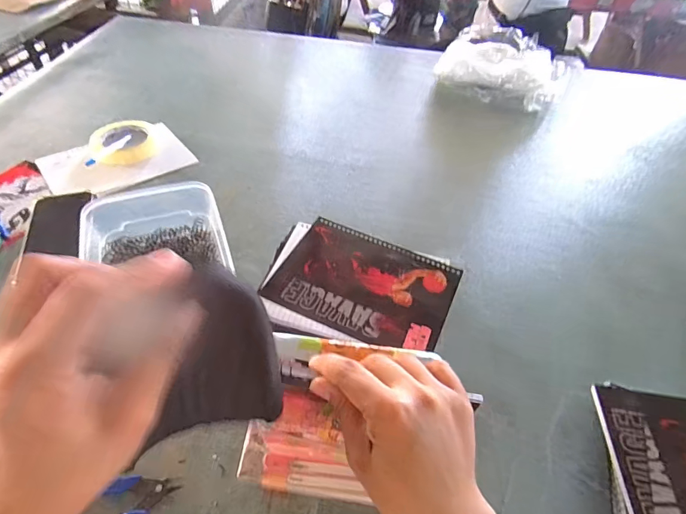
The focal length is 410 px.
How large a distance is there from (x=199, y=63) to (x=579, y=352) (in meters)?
1.073

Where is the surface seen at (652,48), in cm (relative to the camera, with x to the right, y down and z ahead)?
(164.9, -110.9, 220.0)

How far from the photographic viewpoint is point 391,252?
51.4cm

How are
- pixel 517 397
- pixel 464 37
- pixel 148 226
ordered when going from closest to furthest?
1. pixel 517 397
2. pixel 148 226
3. pixel 464 37

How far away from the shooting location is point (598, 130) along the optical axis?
101.7cm

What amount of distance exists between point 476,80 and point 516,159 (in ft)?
0.841

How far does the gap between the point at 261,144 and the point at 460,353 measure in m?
0.529

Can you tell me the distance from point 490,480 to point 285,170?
0.539 m

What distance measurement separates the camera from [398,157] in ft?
2.531

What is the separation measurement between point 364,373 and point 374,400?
0.017 metres

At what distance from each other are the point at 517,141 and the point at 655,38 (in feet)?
6.739

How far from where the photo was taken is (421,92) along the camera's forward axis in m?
0.973

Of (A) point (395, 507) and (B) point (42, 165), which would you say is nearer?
(A) point (395, 507)

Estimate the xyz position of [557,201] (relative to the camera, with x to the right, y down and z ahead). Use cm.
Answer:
(36.5, -9.4, 70.3)

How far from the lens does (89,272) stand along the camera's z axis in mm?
170

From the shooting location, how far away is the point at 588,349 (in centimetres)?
50.1

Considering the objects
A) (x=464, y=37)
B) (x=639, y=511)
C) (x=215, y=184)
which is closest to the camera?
(x=639, y=511)

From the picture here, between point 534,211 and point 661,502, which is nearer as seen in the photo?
point 661,502

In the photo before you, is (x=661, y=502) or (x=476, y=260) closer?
(x=661, y=502)

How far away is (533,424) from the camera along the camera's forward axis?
0.435 m

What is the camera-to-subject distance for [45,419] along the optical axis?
6.33 inches

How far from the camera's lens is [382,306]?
456mm

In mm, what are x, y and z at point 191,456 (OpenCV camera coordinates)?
(-145, 191, 394)
